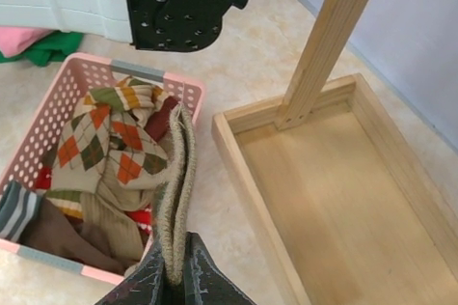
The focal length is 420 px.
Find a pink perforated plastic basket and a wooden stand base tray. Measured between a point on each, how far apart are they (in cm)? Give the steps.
Pink perforated plastic basket: at (88, 70), depth ≈ 61.2 cm
Wooden stand base tray: at (377, 263), depth ≈ 54.5 cm
Difference across the image ≈ 48.0 cm
Depth difference = 61.2 − 54.5 = 6.7 cm
Total distance = √(difference across the image² + depth difference²) = √(48.0² + 6.7²) = 48.5 cm
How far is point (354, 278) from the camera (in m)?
0.54
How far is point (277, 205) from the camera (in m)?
0.58
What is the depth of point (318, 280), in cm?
53.6
